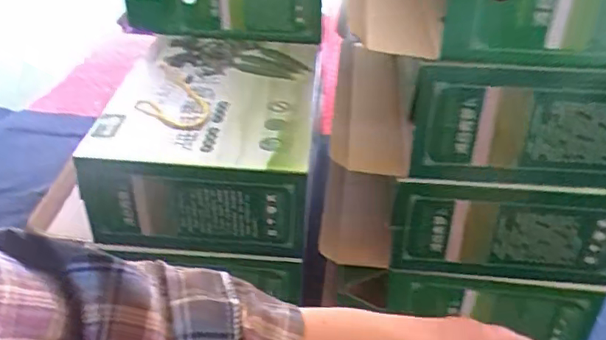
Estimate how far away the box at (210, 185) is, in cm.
80.9
